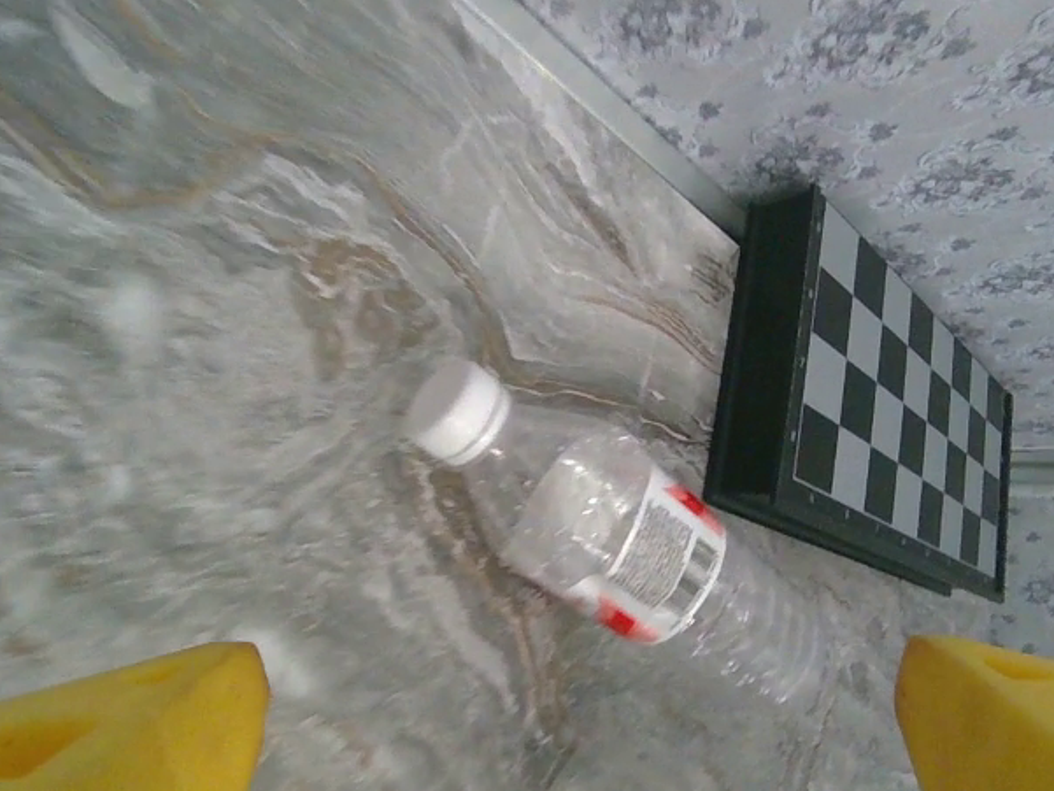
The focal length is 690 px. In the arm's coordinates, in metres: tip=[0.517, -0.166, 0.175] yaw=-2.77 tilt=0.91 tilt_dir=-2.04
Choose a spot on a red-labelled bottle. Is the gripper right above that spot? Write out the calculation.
Red-labelled bottle: at (611, 541)
Spot straight below the gripper: (222, 578)
Error right in the picture ≈ 0.103 m
Error up in the picture ≈ 0.009 m
Picture right, in the arm's axes = (cos(yaw), sin(yaw)) = (cos(-2.77), sin(-2.77)) = (-0.932, -0.363)
Picture up, in the arm's axes = (-sin(yaw), cos(yaw)) = (0.363, -0.932)
Move = error right · picture right + error up · picture up = 0.103 · (-0.932, -0.363) + 0.009 · (0.363, -0.932) = (-0.093, -0.046) m
Target = tip + move = (0.517, -0.166) + (-0.093, -0.046) = (0.424, -0.212) m
Distance to move = √((-0.093)² + (-0.046)²) = 0.104 m
Lined up (within 0.02 m)? 0.104 ≥ 0.02, so no
